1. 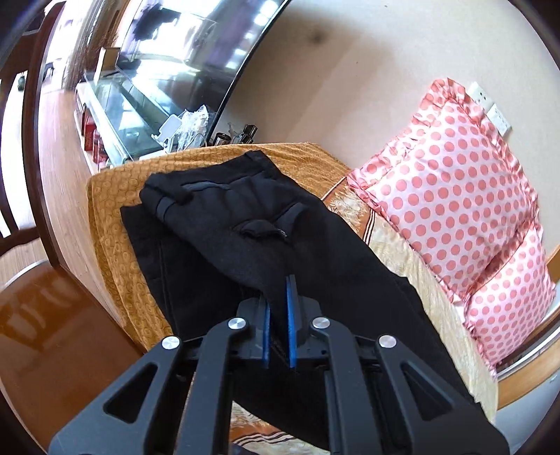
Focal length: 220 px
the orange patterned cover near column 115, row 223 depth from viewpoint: 14.2 cm
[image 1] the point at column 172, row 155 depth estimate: 22.8 cm
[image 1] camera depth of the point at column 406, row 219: 44.4 cm
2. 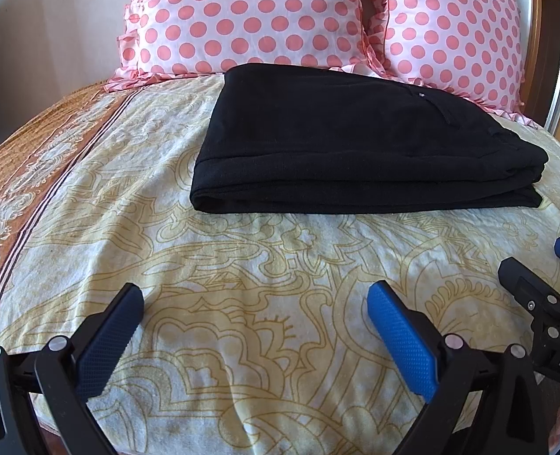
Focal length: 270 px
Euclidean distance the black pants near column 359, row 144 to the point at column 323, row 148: 3.0 cm
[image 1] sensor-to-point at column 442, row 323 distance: 31.4 cm
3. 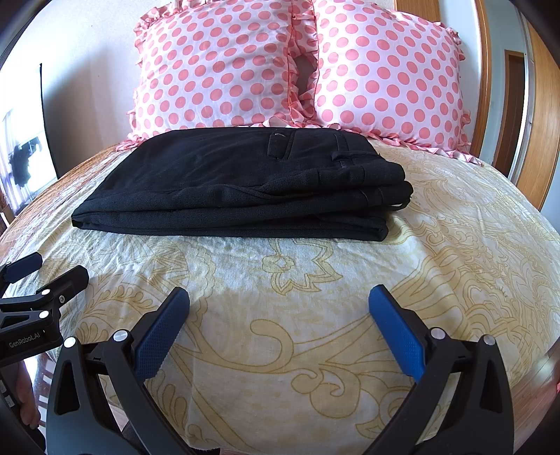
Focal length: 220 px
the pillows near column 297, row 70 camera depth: 42.5 cm
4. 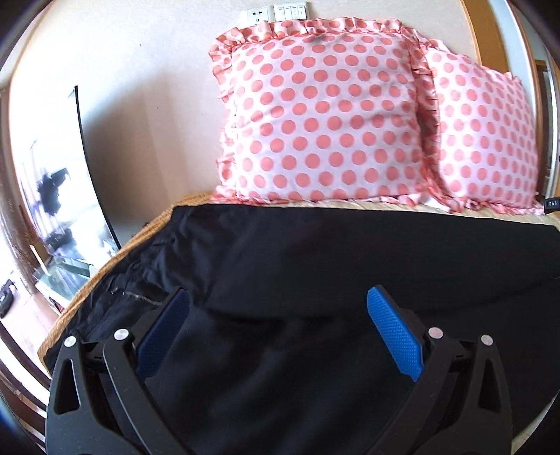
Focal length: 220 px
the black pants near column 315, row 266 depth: 23.3 cm
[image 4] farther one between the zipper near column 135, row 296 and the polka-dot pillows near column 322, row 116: The polka-dot pillows
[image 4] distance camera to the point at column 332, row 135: 36.7 cm
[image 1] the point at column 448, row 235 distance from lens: 40.3 cm
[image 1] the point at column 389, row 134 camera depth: 51.3 cm
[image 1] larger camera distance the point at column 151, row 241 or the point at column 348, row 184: The point at column 348, row 184
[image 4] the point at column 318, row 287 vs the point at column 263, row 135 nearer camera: The point at column 318, row 287
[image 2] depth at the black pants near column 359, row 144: 17.9 cm
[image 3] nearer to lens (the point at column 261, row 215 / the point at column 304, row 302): The point at column 304, row 302
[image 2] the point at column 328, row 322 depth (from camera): 10.9 cm
